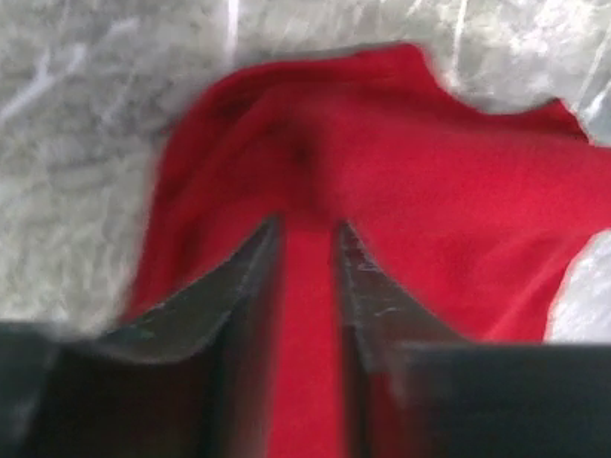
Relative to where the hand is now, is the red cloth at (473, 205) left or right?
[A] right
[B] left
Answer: [A] right
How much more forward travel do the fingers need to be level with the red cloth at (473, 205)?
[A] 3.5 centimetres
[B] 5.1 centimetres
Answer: [B] 5.1 centimetres
